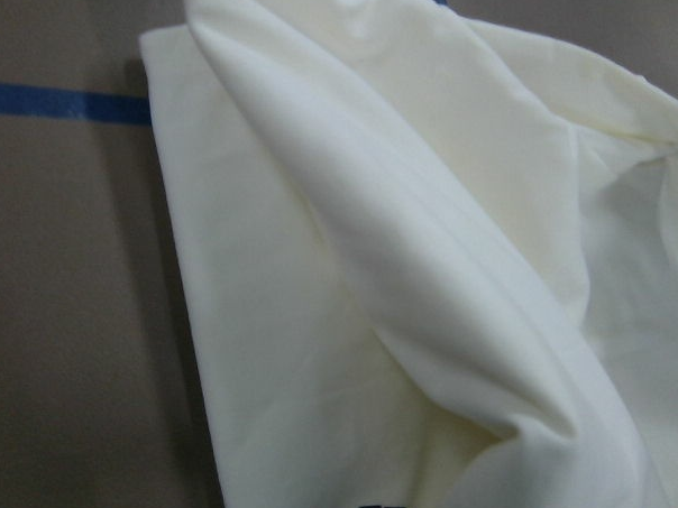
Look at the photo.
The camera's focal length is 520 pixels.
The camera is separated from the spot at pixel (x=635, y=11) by 38.2 centimeters.
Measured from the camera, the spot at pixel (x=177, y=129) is 18.2 centimeters away.
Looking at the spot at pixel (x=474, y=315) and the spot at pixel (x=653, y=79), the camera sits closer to the spot at pixel (x=474, y=315).
